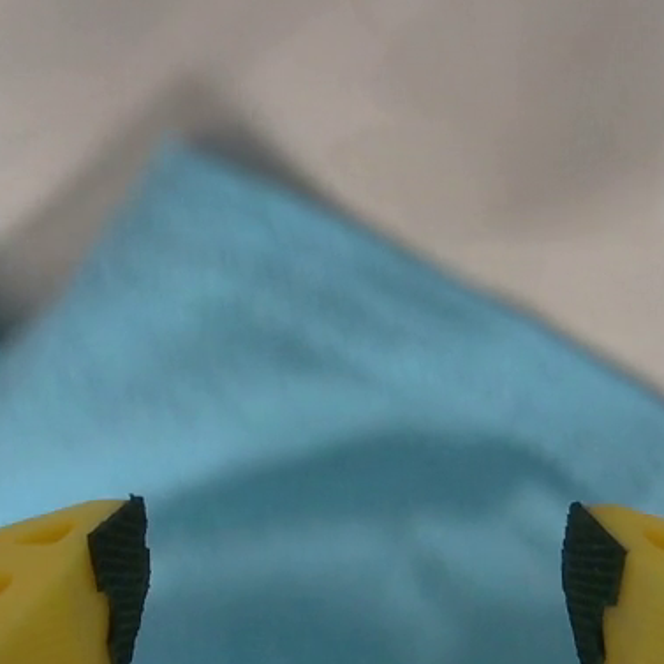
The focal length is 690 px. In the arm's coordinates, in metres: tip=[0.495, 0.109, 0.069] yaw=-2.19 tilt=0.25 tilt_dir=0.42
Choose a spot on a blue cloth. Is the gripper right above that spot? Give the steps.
Blue cloth: pixel (356, 442)
Going straight down, the gripper lands at: (409, 373)
Offset right in the image ≈ -0.010 m
Offset up in the image ≈ -0.018 m
Image right, in the arm's axes = (cos(yaw), sin(yaw)) = (cos(-2.19), sin(-2.19)) = (-0.580, -0.814)
Image up, in the arm's axes = (-sin(yaw), cos(yaw)) = (0.814, -0.580)
Move = offset right × image right + offset up × image up = -0.010 × (-0.580, -0.814) + (-0.018) × (0.814, -0.580) = (-0.009, 0.019) m
Target = tip + move = (0.495, 0.109) + (-0.009, 0.019) = (0.486, 0.128) m
Length of the move = √((-0.009)² + 0.019²) = 0.021 m
Lined up (within 0.02 m)? 0.021 ≥ 0.02, so no
